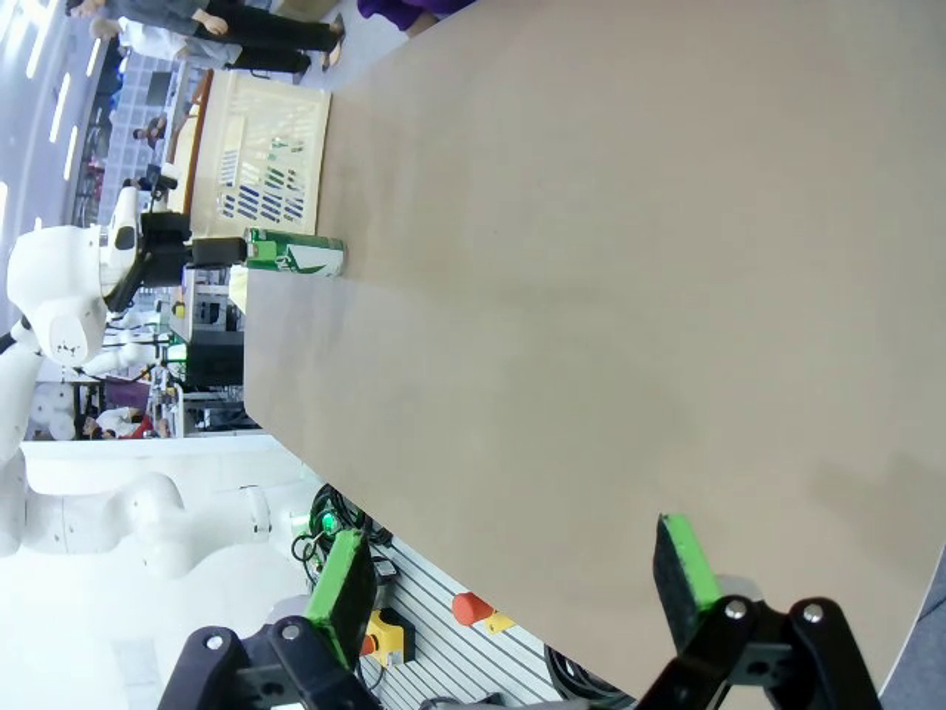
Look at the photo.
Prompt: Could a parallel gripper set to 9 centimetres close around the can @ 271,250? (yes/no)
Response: Yes

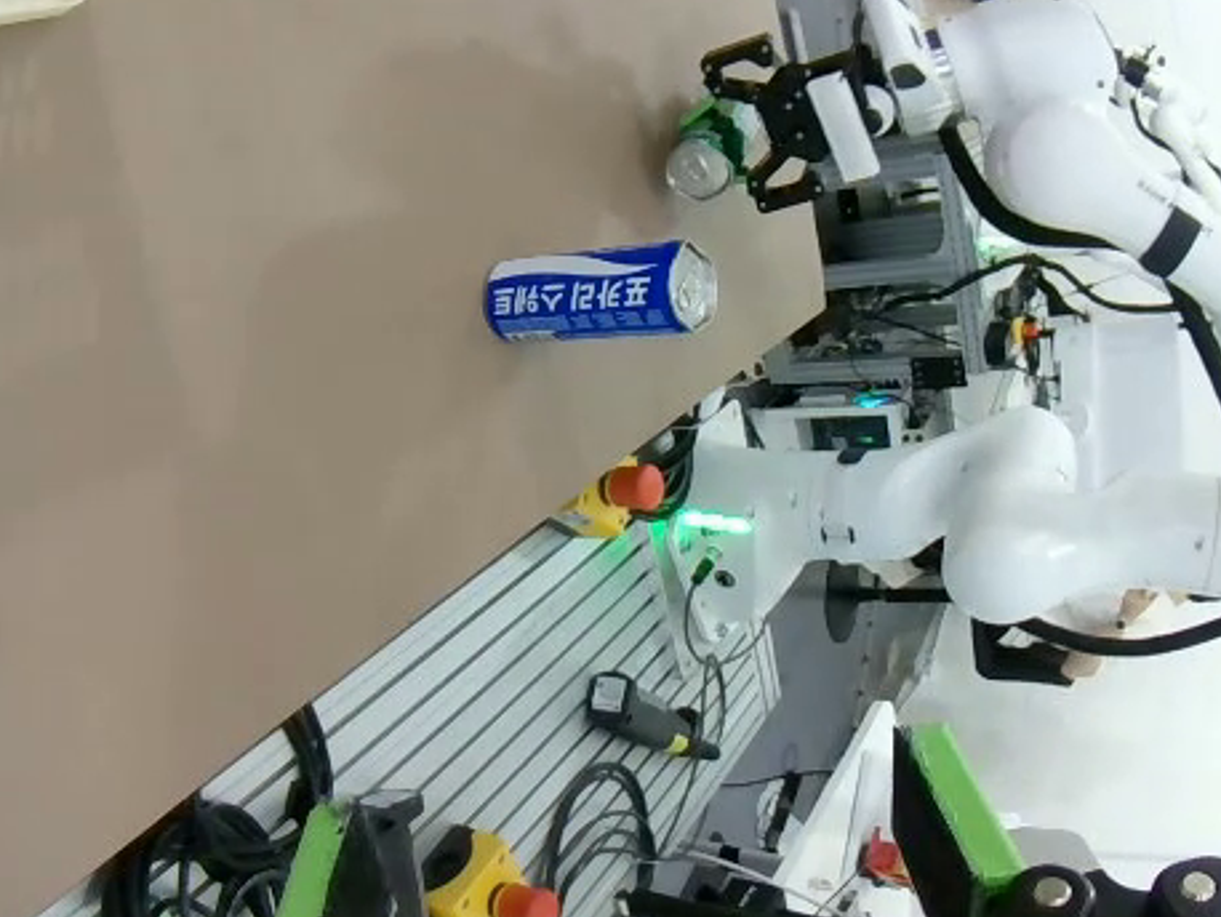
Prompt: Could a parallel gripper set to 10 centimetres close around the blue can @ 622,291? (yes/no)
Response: Yes

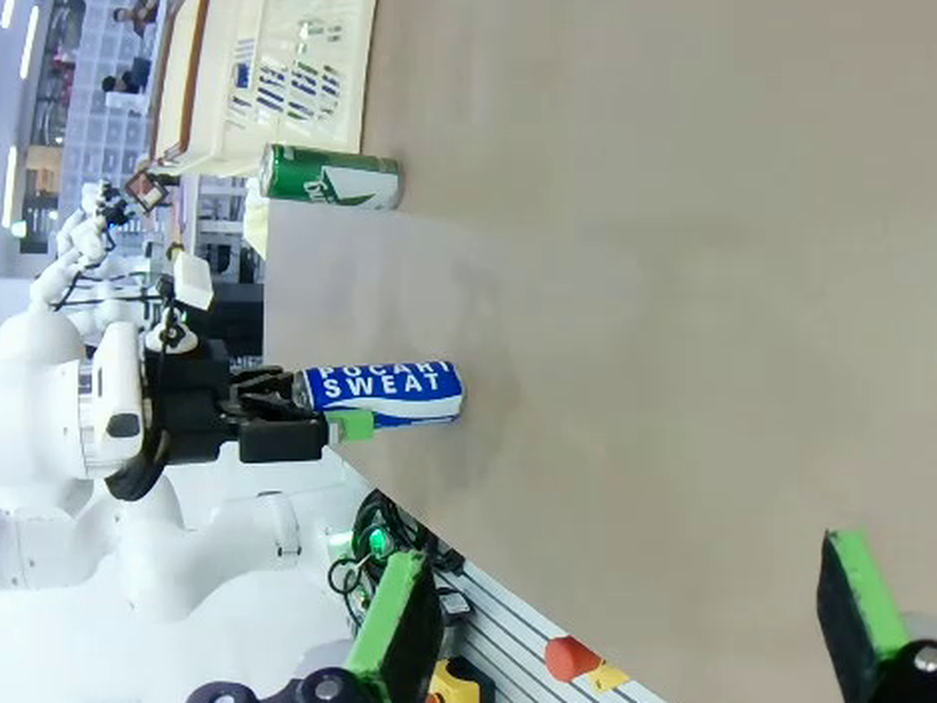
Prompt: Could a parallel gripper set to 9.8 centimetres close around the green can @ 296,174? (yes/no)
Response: Yes

